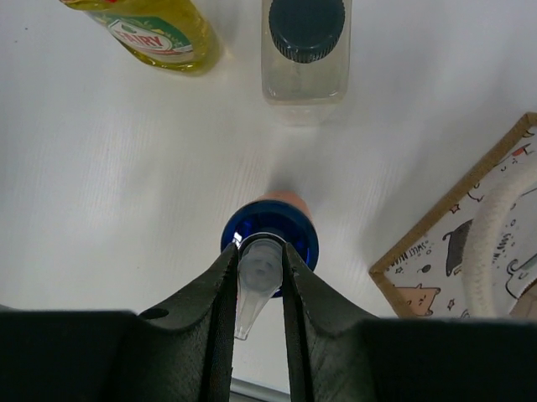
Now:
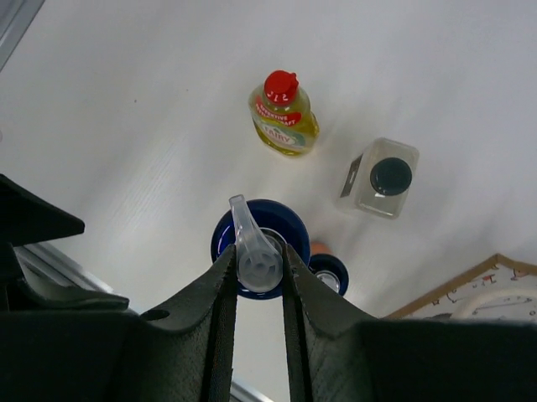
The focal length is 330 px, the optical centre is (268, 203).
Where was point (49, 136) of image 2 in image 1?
out of view
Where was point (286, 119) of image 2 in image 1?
out of view
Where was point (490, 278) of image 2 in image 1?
[524, 150]
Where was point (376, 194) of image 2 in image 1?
[294, 66]
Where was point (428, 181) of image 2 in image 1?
[400, 41]
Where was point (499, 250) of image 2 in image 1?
[528, 108]
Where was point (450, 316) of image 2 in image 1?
[479, 223]
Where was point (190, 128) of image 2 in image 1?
[54, 82]
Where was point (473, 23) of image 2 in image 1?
out of view
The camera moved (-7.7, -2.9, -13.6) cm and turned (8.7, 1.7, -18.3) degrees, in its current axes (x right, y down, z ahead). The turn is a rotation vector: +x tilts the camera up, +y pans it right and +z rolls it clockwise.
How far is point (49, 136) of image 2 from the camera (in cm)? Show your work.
Same point in image 1: out of view, so can't triangulate
Depth by eye ≈ 51.0 cm
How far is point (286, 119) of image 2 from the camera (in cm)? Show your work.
Same point in image 1: out of view, so can't triangulate
Depth by eye ≈ 32.1 cm
